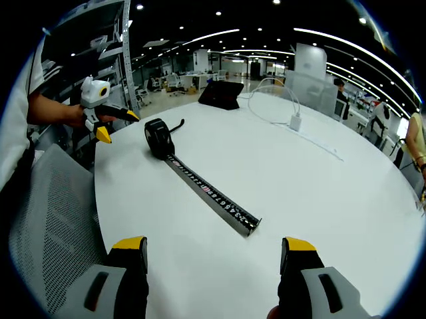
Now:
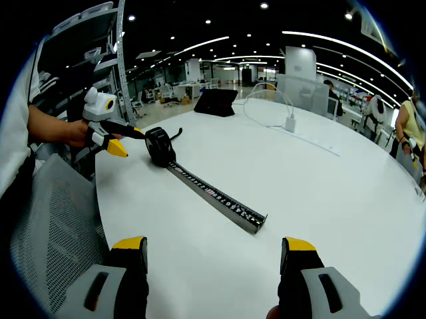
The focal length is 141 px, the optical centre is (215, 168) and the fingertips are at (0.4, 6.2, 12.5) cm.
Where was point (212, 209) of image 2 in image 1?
[206, 207]
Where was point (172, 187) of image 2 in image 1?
[169, 181]
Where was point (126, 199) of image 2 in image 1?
[122, 191]
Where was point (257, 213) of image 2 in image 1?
[251, 215]
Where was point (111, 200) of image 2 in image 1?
[108, 190]
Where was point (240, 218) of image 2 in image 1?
[234, 219]
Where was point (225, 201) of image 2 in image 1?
[220, 200]
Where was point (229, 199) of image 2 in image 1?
[224, 198]
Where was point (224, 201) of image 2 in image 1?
[219, 200]
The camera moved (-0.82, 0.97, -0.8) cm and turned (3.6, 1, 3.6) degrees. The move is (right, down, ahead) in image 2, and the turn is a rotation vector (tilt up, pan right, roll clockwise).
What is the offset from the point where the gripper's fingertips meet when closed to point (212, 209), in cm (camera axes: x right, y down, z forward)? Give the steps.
Same point in image 1: (206, 207)
Lens distortion: small
With the camera's turn undone = (206, 207) rotated by (-3.6, -1, -3.6) degrees = (206, 217)
Disparity in y = 217 - 209 = 8 px, too small to triangulate
Depth ≈ 21.6 cm
Right of the camera ≈ -0.6 cm
Down from the camera ≈ 6.5 cm
Offset = (right, down, depth) - fingertips = (-0.6, 6.5, 21.6) - (0.4, 6.2, 12.5) = (-1.0, 0.3, 9.1) cm
Between the fingers? no
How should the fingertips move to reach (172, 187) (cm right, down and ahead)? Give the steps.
Same point in image 1: (169, 181)
Lens distortion: small
With the camera's turn undone = (169, 181) rotated by (-3.6, -1, -3.6) degrees = (167, 193)
Disparity in y = 193 - 187 = 6 px, too small to triangulate
Depth ≈ 26.0 cm
Right of the camera ≈ -8.2 cm
Down from the camera ≈ 3.7 cm
Offset = (right, down, depth) - fingertips = (-8.2, 3.7, 26.0) - (0.4, 6.2, 12.5) = (-8.6, -2.5, 13.5) cm
Between the fingers? no
